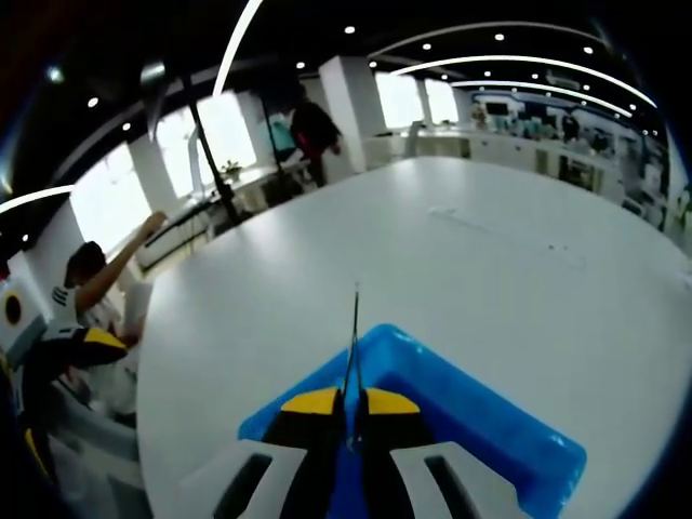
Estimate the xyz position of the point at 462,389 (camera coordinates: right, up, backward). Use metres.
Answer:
(0.065, -0.065, -0.109)

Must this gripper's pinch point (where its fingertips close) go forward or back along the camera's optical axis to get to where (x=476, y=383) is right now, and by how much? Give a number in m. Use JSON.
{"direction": "back", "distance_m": 0.026}

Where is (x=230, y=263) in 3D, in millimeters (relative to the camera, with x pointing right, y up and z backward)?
(-239, 28, -422)

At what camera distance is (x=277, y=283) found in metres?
0.322

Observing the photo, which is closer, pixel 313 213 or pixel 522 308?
pixel 522 308

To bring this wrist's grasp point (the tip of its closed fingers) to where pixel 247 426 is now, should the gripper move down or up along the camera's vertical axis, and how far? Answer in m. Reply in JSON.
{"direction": "down", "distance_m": 0.028}

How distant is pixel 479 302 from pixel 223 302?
1.137 ft

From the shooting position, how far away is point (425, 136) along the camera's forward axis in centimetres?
269.9

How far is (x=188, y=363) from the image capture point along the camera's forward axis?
0.730 feet

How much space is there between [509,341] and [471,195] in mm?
404

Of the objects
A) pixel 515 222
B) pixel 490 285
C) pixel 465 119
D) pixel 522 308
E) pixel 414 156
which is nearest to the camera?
pixel 522 308

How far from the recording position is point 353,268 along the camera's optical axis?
31.2 centimetres

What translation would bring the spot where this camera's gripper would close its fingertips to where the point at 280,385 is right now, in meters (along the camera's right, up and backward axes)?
(-0.066, -0.038, -0.061)

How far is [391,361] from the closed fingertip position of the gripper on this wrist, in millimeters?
45

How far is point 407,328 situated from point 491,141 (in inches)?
96.10

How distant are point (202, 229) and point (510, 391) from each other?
4.121 metres

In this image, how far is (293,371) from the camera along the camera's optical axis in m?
0.197

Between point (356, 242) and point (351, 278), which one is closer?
point (351, 278)

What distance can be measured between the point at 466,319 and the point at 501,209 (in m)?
0.315

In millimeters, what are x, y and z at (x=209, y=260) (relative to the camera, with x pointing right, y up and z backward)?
(-332, 40, -473)

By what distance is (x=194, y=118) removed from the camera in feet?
1.691

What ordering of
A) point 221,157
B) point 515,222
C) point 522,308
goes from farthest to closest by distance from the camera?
point 221,157
point 515,222
point 522,308

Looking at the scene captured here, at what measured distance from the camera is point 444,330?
199mm

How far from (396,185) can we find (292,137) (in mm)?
1285

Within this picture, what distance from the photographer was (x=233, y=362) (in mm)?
216

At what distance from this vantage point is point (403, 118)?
381.8 centimetres

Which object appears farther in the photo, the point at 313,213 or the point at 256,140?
the point at 256,140
